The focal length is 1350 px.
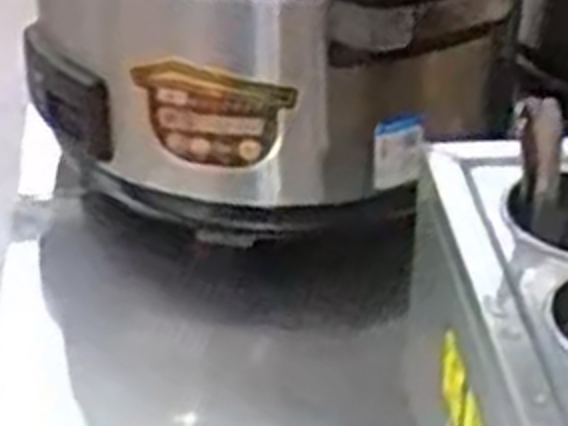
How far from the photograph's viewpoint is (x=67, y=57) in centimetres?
116.7

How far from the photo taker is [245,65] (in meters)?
1.10

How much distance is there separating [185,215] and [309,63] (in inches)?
7.40

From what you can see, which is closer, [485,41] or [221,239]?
[485,41]

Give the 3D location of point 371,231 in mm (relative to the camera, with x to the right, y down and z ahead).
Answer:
(75, 15, 1184)

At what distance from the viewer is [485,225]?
87.3 centimetres

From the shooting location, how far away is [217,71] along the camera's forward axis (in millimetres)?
1100

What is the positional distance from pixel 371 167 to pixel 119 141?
0.22 m

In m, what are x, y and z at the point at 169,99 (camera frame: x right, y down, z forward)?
(-0.096, -0.096, 1.127)

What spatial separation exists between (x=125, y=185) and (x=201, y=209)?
7.5 cm

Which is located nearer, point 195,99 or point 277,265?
point 195,99

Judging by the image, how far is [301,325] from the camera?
48.80 inches

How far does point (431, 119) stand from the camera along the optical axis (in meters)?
1.14

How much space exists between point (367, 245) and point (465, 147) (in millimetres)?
264

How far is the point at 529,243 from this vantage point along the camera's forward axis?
858 millimetres

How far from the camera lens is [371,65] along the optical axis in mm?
1095

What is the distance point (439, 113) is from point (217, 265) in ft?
0.85

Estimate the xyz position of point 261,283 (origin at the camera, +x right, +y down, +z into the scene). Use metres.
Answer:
(-0.021, 0.064, 1.241)

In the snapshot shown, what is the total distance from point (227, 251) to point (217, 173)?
0.10 meters

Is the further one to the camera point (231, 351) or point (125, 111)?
point (231, 351)

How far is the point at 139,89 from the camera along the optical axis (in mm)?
1133
